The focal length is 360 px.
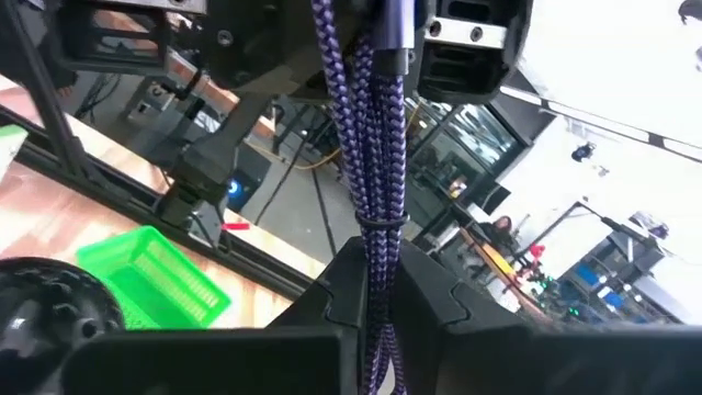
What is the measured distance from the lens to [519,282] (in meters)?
3.32

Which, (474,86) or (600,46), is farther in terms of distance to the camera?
(600,46)

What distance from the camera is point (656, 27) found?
248.9 cm

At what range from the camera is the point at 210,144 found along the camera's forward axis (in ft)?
1.69

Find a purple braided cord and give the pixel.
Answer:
(371, 165)

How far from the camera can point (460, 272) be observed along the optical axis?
3521 millimetres

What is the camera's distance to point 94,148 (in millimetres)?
588

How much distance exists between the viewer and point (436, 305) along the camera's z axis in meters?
0.07

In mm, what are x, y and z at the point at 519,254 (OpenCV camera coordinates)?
(1688, 588, 3528)

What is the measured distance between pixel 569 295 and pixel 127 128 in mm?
4102

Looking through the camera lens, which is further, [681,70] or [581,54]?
[581,54]

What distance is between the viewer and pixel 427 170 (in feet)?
16.35

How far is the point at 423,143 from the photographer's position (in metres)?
4.94

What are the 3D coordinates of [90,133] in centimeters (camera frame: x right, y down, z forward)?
(-44.8, -10.6, 61.2)

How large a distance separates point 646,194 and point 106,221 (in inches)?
214.53

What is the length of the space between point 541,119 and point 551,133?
241 millimetres

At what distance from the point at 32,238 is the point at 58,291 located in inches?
16.48

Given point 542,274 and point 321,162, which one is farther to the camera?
point 321,162
